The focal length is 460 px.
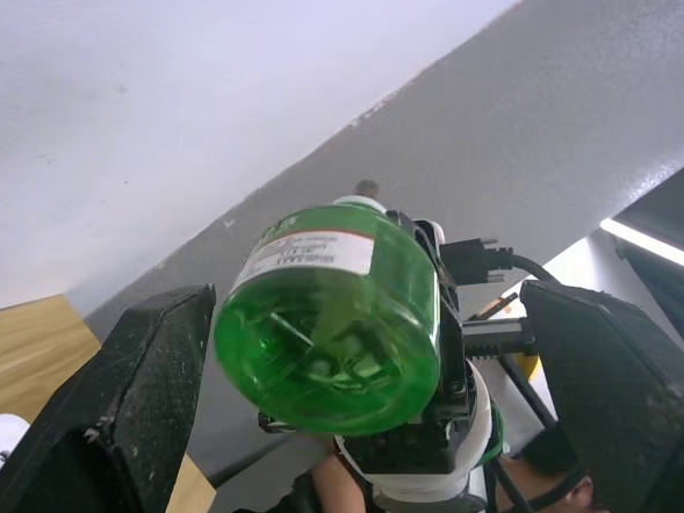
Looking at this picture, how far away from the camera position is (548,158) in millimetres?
760

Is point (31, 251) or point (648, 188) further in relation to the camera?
point (648, 188)

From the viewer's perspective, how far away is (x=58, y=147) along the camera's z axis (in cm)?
26.9

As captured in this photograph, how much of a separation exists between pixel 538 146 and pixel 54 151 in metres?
0.694

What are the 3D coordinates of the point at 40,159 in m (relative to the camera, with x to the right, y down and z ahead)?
(-0.176, -0.056, 0.266)

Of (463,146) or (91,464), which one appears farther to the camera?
(463,146)

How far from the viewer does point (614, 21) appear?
2.331 feet

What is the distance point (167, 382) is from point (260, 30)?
11.23 inches

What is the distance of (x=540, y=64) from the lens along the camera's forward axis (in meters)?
0.718

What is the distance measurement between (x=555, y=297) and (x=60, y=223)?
1.217 ft

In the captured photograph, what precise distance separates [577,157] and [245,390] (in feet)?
2.645

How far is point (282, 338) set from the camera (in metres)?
0.088

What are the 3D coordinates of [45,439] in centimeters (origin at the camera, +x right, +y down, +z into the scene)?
(-3.6, 2.2, 5.6)

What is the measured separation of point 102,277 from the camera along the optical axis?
59.3 cm

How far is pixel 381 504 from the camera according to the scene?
21.4 cm

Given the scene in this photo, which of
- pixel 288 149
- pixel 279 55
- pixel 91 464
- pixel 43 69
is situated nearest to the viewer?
pixel 91 464

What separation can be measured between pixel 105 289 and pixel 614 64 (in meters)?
0.844

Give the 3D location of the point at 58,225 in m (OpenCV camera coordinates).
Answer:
(-0.222, -0.024, 0.357)

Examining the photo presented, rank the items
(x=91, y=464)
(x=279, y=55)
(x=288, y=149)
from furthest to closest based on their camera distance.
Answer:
(x=288, y=149)
(x=279, y=55)
(x=91, y=464)

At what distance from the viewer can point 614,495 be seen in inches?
2.84

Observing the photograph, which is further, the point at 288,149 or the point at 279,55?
the point at 288,149

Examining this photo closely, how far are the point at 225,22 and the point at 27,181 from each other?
15.3cm

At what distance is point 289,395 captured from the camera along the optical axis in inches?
3.71
